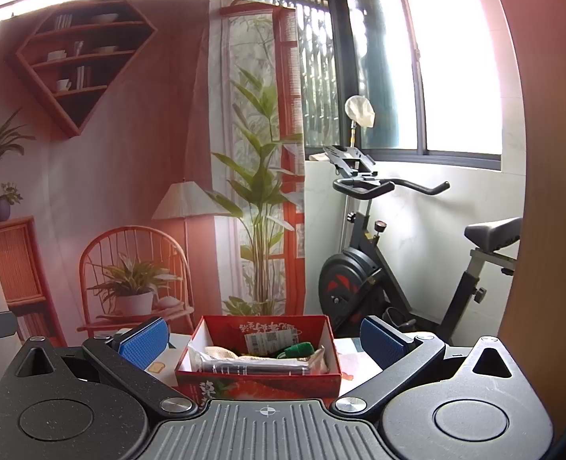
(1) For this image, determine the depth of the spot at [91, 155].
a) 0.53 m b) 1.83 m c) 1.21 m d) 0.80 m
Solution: d
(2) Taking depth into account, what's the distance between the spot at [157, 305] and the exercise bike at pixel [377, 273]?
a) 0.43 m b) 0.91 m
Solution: b
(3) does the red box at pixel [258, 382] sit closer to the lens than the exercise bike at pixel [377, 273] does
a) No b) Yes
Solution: b
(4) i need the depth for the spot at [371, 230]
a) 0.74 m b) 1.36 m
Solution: b
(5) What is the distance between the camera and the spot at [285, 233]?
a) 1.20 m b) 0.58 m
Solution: a
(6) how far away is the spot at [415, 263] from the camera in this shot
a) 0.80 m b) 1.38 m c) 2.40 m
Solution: b
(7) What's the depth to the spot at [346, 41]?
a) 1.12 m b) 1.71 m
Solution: b
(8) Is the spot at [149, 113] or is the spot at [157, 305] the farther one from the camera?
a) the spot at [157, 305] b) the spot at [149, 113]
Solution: a
